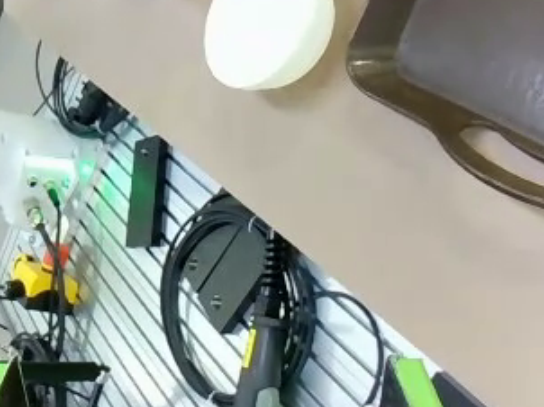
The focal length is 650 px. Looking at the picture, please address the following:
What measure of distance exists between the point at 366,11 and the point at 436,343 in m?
0.214

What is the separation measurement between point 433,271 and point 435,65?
0.128m

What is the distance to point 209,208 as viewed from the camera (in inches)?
28.97

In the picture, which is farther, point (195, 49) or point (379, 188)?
point (195, 49)

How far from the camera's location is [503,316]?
34.8 cm

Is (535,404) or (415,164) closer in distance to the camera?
(535,404)

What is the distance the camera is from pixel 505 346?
1.130 ft

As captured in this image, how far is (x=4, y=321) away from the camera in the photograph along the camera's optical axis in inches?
43.59

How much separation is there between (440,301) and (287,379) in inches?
11.33

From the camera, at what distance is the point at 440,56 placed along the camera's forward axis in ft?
1.315

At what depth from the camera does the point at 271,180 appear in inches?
19.52

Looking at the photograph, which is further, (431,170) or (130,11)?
(130,11)

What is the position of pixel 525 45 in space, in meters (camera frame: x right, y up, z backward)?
(0.150, 0.091, -0.359)

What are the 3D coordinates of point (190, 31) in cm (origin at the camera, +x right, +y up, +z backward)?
(-7.6, 16.5, -60.7)

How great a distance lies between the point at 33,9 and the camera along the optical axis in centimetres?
91.8

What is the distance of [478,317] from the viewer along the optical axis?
360 millimetres

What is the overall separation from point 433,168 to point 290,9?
14.9 cm
